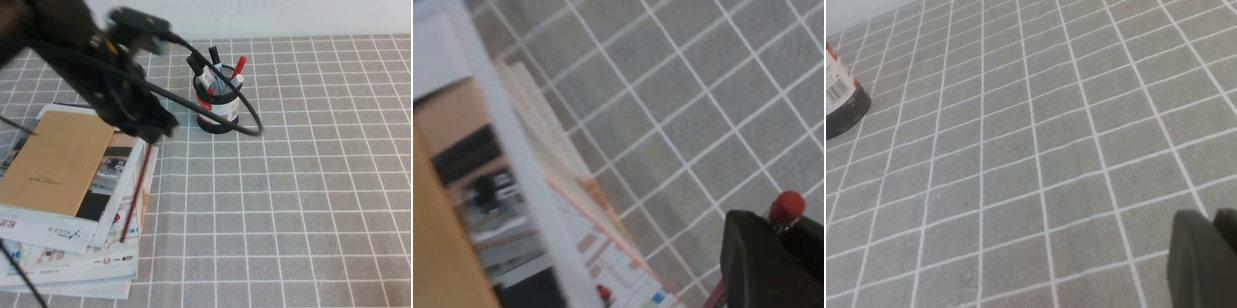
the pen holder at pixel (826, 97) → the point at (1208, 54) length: 0.367 m
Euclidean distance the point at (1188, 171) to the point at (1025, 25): 0.304 m
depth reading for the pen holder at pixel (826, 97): 0.476 m
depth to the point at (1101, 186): 0.312 m
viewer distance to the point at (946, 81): 0.504 m
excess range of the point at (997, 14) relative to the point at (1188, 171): 0.285 m
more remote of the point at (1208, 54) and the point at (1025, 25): the point at (1025, 25)
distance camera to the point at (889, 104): 0.515 m
